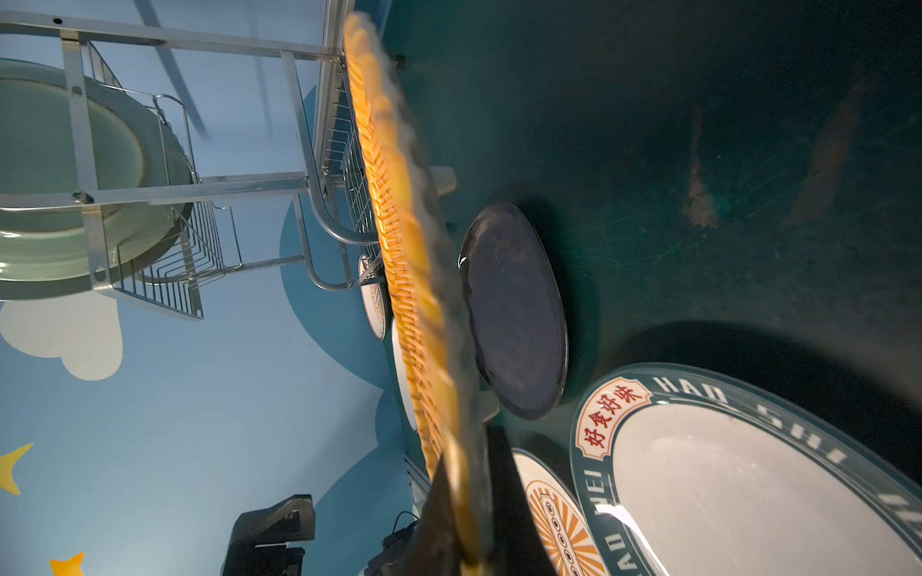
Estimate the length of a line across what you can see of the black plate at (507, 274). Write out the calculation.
Physical size ≈ 18.7 cm
Edges: (495, 204), (536, 418)
Size in the image = √((536 − 495)² + (418 − 204)²) = 218 px
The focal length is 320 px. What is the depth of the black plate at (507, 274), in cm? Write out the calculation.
Depth = focal length × physical size ÷ size in the image = 320 × 18.7 ÷ 218 = 27.4 cm
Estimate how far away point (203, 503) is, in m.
0.672
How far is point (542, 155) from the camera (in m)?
0.254
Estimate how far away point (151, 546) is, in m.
0.628
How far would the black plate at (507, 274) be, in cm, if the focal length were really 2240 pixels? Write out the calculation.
Depth = focal length × physical size ÷ size in the image = 2240 × 18.7 ÷ 218 = 192.1 cm
